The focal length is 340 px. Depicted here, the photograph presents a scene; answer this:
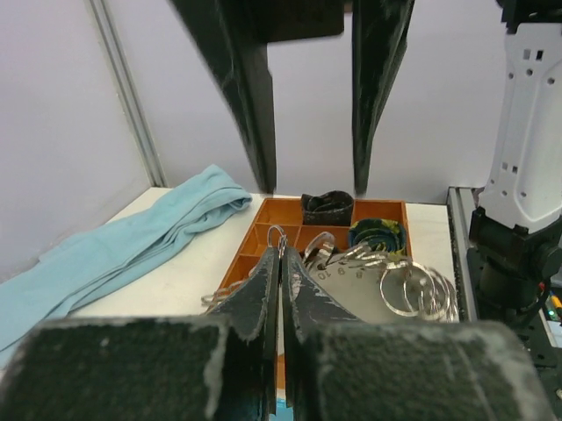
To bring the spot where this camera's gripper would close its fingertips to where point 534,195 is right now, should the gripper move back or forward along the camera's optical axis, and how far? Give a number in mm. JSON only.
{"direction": "forward", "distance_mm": 179}

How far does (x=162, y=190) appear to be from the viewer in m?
0.86

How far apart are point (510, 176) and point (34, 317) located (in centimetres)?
64.8

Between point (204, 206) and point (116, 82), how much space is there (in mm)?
393

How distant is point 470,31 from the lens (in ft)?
1.85

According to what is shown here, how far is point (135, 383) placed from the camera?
0.03 meters

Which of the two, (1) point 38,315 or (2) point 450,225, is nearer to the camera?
(1) point 38,315

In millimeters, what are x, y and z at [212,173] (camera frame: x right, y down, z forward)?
(-164, -81, 758)

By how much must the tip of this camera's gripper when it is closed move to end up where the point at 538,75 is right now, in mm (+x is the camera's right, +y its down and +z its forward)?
(208, -128, 127)

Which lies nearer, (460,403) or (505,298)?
(460,403)

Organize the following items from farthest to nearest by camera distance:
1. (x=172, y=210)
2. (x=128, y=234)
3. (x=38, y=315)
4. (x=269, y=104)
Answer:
(x=172, y=210), (x=128, y=234), (x=38, y=315), (x=269, y=104)

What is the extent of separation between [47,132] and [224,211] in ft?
1.20

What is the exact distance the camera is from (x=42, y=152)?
642 millimetres

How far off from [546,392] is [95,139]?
2.847 feet

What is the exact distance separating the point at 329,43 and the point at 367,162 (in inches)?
22.64

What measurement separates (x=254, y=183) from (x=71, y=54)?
0.47 m

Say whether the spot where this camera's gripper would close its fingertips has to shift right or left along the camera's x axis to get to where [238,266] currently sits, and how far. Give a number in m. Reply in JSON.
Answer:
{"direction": "left", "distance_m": 0.070}

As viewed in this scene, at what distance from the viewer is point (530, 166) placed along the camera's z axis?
316mm

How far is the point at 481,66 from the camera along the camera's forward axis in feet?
1.92

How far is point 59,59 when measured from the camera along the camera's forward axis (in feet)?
2.16

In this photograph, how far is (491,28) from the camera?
0.56 meters

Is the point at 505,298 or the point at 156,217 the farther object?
the point at 156,217

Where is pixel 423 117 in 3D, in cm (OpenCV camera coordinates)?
(26.5, -17.9, 65.7)

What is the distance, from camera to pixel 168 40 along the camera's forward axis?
724 mm

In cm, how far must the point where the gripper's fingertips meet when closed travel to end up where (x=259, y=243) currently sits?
46.2

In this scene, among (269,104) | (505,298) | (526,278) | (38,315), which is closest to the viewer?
(269,104)

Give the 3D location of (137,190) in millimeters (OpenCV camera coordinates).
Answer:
(-385, -50, 883)
